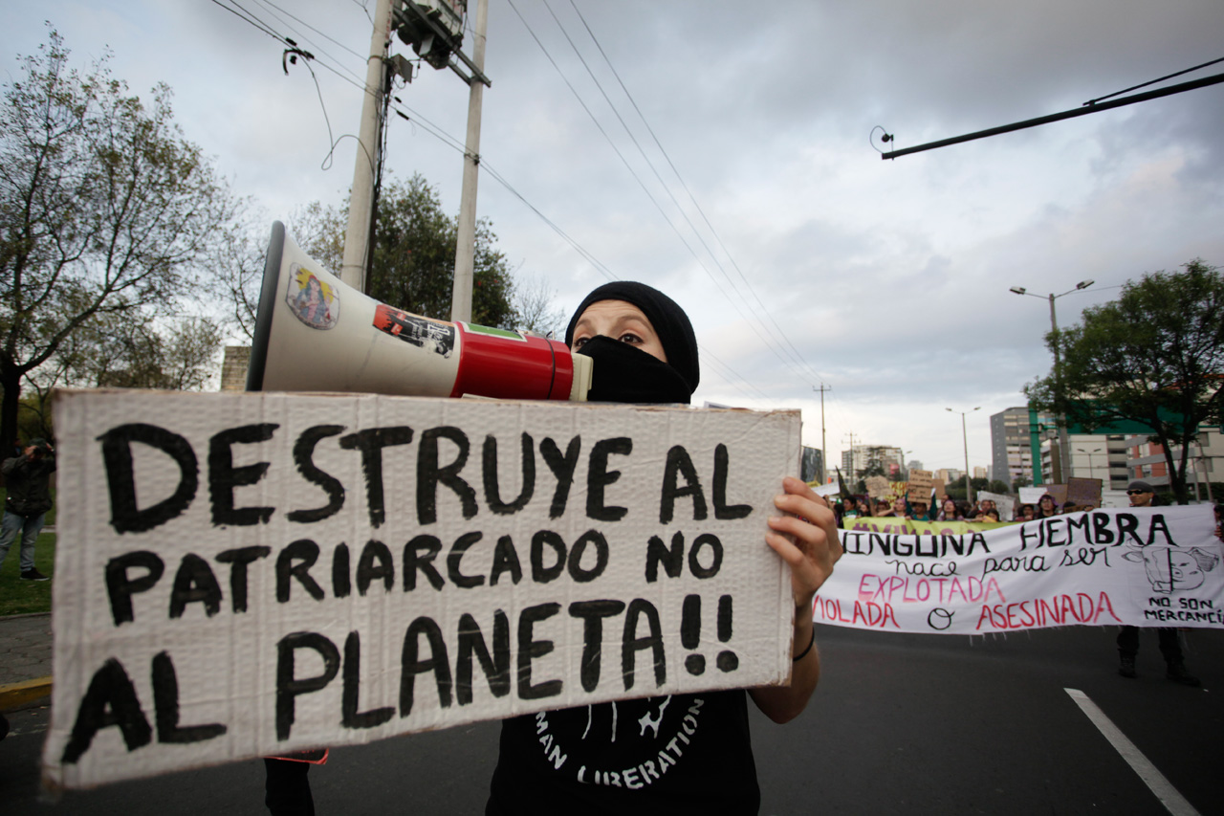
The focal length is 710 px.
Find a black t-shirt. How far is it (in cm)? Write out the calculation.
Position in the image: (629, 759)
Edges: (494, 771), (752, 751)
Size in the image = √((752 - 494)² + (771 - 751)²) = 259 px
Actual size ≈ 39.2 cm
Distance = focal length · actual size / size in the image = 710 · 39.2 / 259 = 107.5 cm
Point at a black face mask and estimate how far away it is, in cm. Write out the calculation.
Position in the image: (630, 375)
Edges: (578, 352), (690, 396)
Size in the image = √((690 - 578)² + (396 - 352)²) = 120 px
Actual size ≈ 20.2 cm
Distance = focal length · actual size / size in the image = 710 · 20.2 / 120 = 119.5 cm
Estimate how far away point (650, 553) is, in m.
0.941
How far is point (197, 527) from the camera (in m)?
0.768
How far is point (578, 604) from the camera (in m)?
0.910
